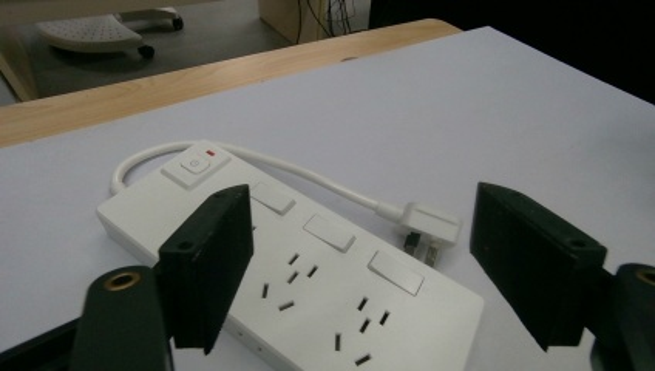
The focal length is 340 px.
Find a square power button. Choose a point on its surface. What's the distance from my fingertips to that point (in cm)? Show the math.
Where the fingertips would meet: pixel (356, 208), depth ≈ 11.4 cm
Square power button: pixel (196, 164), depth ≈ 22.3 cm
Forward = object depth - fingertip depth = 22.3 - 11.4 = 10.9 cm
Right of the fingertips ≈ -9.7 cm
Down from the fingertips ≈ -2.2 cm
Straight-line distance = √(forward² + right² + down²) = √(10.9² + (-9.7)² + (-2.2)²) = 14.8 cm
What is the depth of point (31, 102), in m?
0.325
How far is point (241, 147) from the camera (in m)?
0.263
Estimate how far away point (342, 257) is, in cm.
18.9
